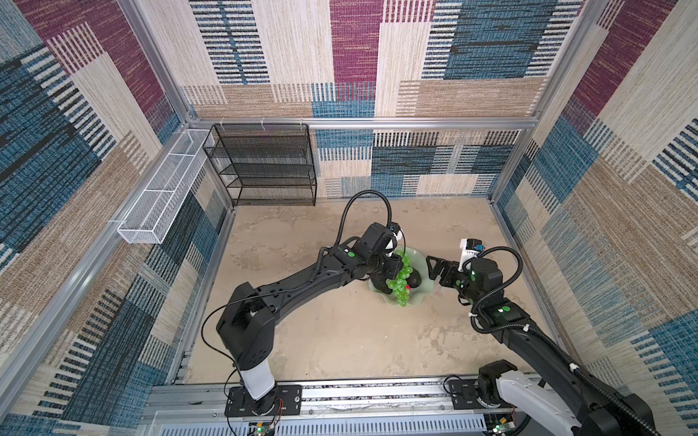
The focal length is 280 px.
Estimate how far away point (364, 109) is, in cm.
95.0
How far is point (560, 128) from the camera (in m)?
0.873
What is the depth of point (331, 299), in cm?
93.8
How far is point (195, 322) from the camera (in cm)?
94.2
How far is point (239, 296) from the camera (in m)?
0.470
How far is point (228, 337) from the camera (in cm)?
47.2
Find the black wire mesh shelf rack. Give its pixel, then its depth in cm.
(259, 164), 112.3 cm
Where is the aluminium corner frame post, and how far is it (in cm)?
(513, 169), 112.4 cm
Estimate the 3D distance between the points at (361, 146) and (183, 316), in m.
0.872
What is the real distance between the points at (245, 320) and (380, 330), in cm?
49.6
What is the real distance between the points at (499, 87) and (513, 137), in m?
0.233
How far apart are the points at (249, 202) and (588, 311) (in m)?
1.285
